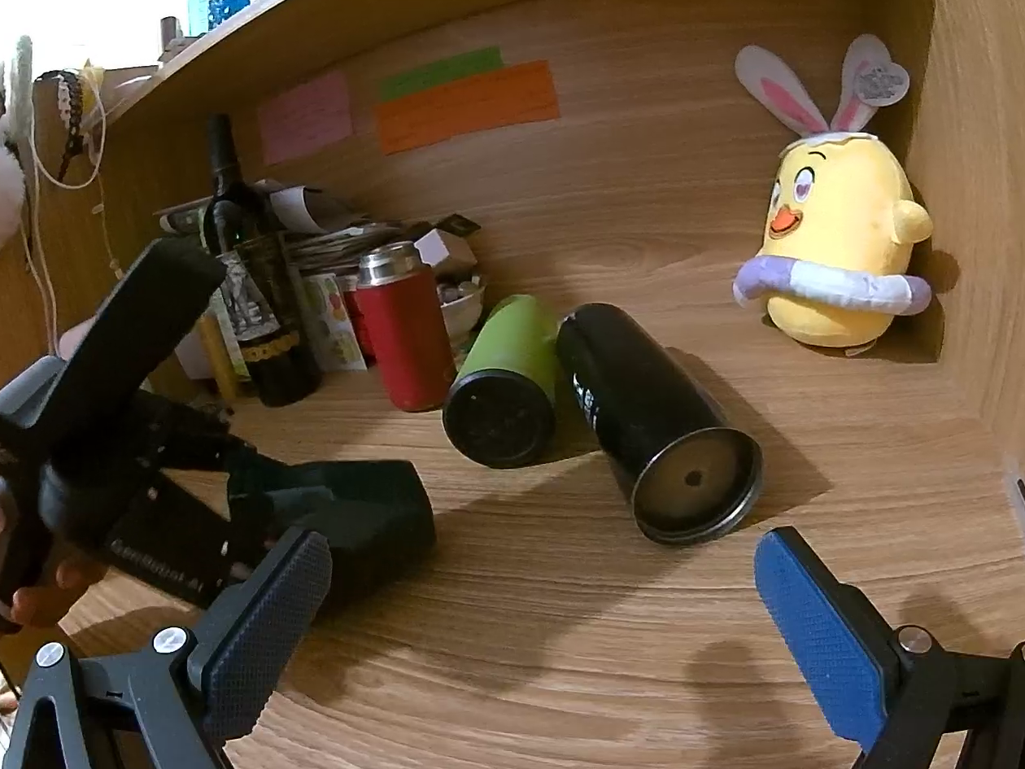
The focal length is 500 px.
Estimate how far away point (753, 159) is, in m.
0.421
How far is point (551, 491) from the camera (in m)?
0.281
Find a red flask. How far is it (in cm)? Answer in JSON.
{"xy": [399, 304], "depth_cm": 35.6}
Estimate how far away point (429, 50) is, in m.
0.439
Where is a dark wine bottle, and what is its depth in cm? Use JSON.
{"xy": [241, 231], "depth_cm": 39.0}
